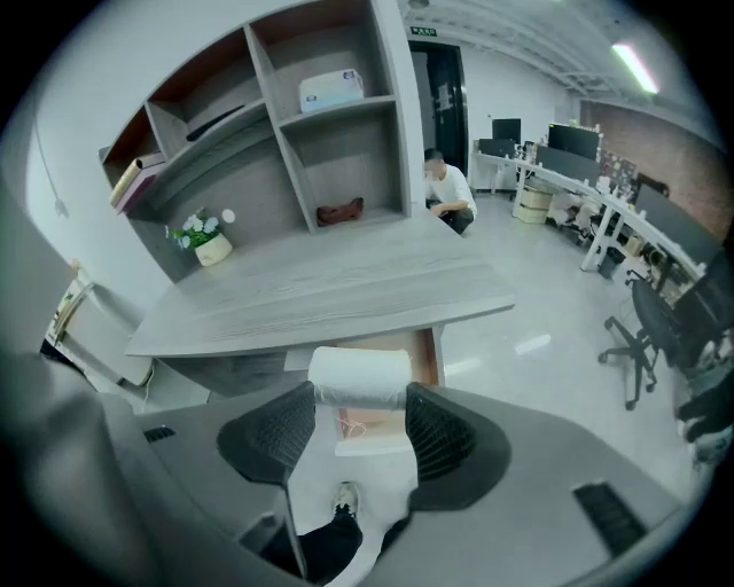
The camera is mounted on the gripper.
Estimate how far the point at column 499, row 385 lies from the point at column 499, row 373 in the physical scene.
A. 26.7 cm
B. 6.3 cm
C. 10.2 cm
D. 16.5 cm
B
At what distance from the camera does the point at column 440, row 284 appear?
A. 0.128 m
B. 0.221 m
B
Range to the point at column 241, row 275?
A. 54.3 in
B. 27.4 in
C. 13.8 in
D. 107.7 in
C
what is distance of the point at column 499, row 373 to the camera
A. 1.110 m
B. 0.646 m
B
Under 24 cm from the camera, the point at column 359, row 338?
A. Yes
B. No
A
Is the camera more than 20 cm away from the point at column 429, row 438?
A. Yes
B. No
B
